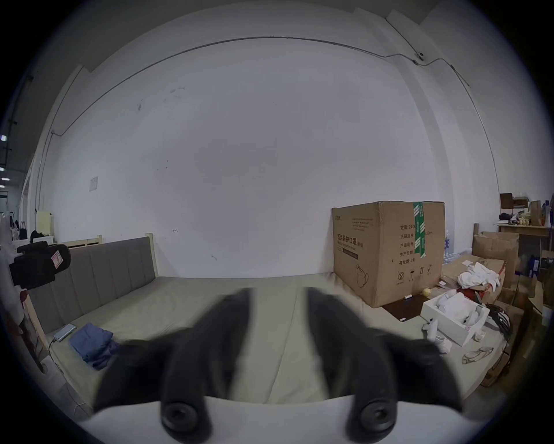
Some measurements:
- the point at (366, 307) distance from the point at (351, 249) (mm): 368
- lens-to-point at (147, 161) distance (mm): 1150
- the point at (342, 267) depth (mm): 1037
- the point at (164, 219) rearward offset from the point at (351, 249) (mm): 262
